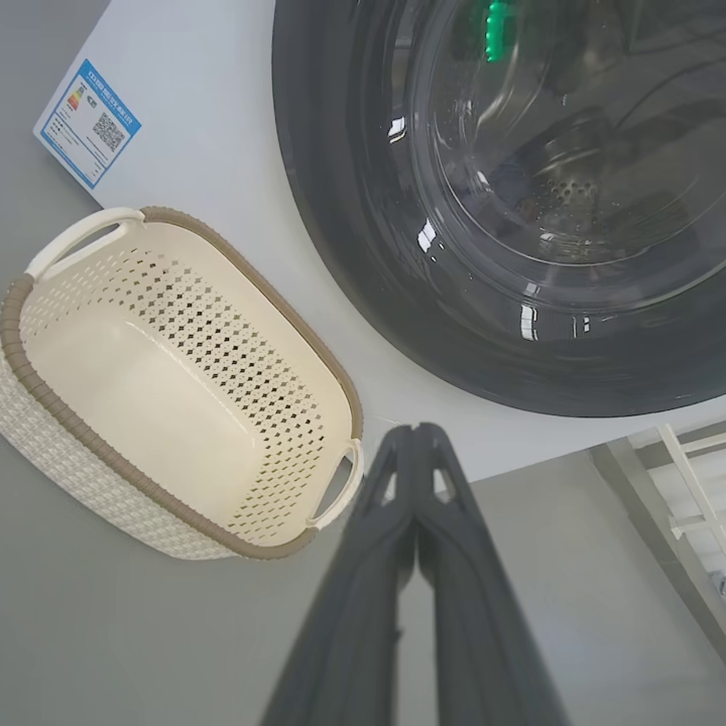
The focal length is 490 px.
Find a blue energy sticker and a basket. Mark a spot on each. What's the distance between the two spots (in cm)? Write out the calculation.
Blue energy sticker: pixel (90, 127), depth ≈ 43.3 cm
Basket: pixel (170, 396), depth ≈ 49.8 cm
Gap in the image plane ≈ 25.4 cm
Depth gap = 49.8 - 43.3 = 6.5 cm
Straight-line distance = sqrt(gap in the image plane^2 + depth gap^2) = sqrt(25.4^2 + 6.5^2) = 26.2 cm
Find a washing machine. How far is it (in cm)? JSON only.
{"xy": [601, 210], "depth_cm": 40.6}
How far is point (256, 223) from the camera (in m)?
0.453
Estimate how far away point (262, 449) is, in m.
0.536
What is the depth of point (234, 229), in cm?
46.2
